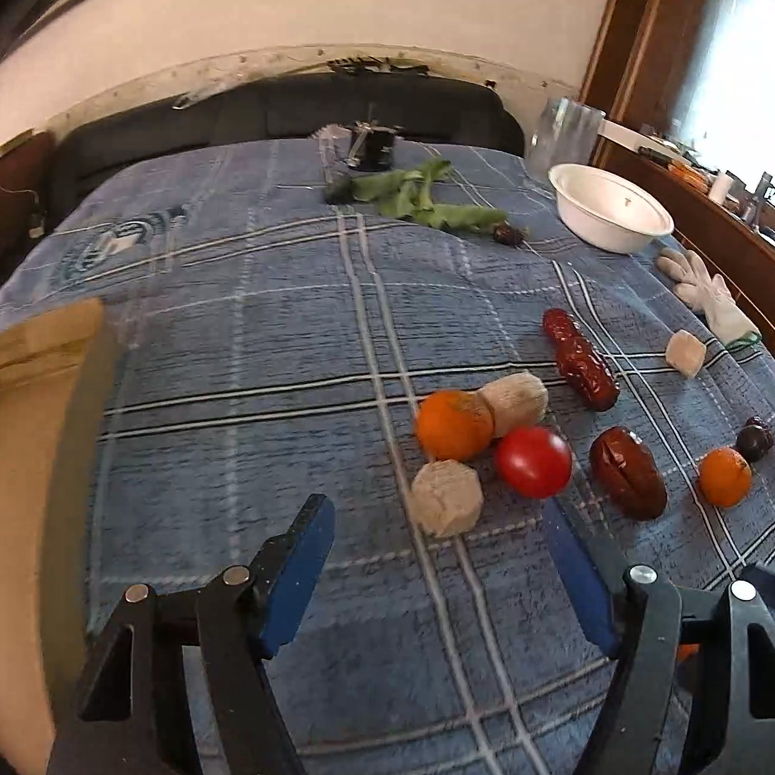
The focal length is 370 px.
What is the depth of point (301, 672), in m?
0.094
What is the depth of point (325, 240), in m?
0.250
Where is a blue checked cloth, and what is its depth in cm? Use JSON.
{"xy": [285, 328], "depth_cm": 18.9}
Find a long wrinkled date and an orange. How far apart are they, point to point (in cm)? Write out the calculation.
Long wrinkled date: pixel (580, 367), depth ≈ 18.7 cm
Orange: pixel (456, 424), depth ≈ 14.6 cm
Difference in the image plane ≈ 7.3 cm
Depth difference = 18.7 - 14.6 = 4.1 cm
Total distance = sqrt(difference in the image plane^2 + depth difference^2) = sqrt(7.3^2 + 4.1^2) = 8.4 cm
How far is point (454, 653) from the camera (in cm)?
10.8
